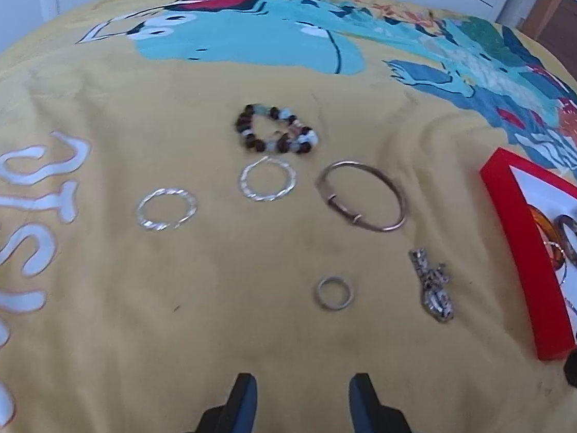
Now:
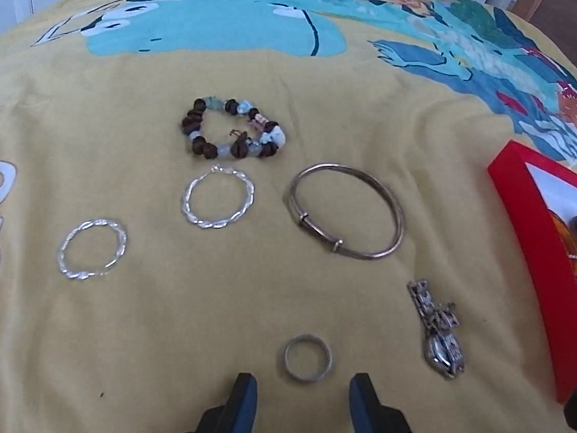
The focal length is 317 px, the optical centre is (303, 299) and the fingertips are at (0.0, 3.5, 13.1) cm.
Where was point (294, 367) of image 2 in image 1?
[325, 297]
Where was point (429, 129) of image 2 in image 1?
[432, 138]
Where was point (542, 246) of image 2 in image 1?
[522, 234]
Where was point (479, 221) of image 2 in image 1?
[470, 211]
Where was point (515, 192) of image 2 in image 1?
[501, 190]
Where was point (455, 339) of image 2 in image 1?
[446, 293]
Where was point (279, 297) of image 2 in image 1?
[313, 252]
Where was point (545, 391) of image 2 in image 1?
[525, 347]
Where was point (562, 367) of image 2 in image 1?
[541, 330]
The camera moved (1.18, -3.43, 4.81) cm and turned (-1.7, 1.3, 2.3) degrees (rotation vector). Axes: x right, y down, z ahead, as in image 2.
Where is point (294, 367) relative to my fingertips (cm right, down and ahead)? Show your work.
Match in image 1: (325, 297)
Lens distortion: small
With the camera's turn undone = (325, 297) rotated by (1.7, -1.3, -2.3) degrees = (318, 287)
Parallax in y = 287 - 367 = -80 px
Pixels from centre = 287 - 299 = -12 px
Depth = (focal length * move down - pixels from centre * move ahead) / parallax = (317 * (-3.43) - (-12) * 4.81) / (-80) = (-1087.31 - (-57.72)) / (-80) = -1029.59 / (-80) = 12.9 cm
Right of the camera = (x - centre x) * depth / focal length = (294 - 303) * 12.9 / 317 = -0.4 cm
Down from the camera = (y - centre y) * depth / focal length = (367 - 299) * 12.9 / 317 = 2.8 cm
Offset = (right, down, depth) - fingertips = (-0.4, 2.8, 12.9) - (0.0, 3.5, 13.1) = (-0.4, -0.7, -0.2) cm
Between the fingers? yes
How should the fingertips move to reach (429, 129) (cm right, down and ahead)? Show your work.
Match in image 1: (432, 138)
Lens distortion: too large to triangulate
Estimated depth ≈ 22.3 cm
Right of the camera ≈ 10.6 cm
Down from the camera ≈ -14.3 cm
Offset = (right, down, depth) - fingertips = (10.6, -14.3, 22.3) - (0.0, 3.5, 13.1) = (10.6, -17.8, 9.2) cm
Between the fingers? no
